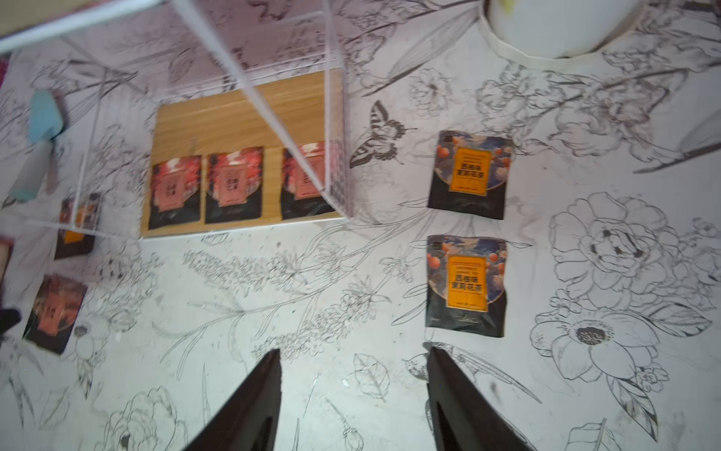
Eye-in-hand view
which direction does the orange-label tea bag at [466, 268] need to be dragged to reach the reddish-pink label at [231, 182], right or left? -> left
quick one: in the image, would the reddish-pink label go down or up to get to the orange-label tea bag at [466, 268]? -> down
